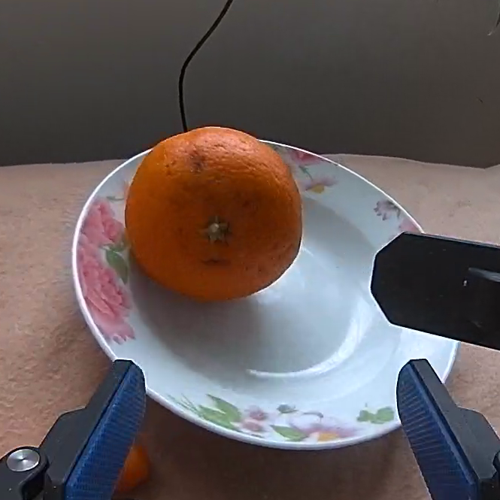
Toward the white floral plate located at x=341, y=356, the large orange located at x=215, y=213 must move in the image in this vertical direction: down.
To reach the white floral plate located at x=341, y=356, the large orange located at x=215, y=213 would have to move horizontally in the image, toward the right.
